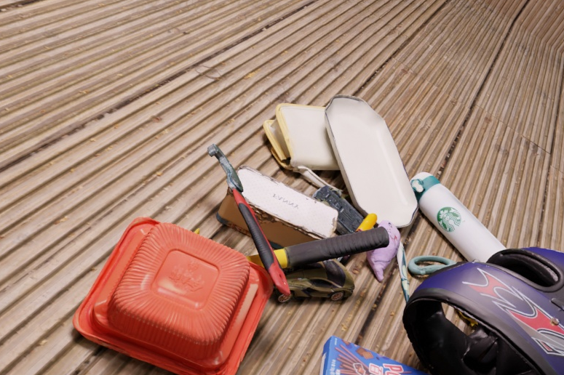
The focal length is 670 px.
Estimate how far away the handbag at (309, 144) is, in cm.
117.4
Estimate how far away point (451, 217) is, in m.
1.189
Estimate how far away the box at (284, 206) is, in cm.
99.3
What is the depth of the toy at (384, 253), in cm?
107.4
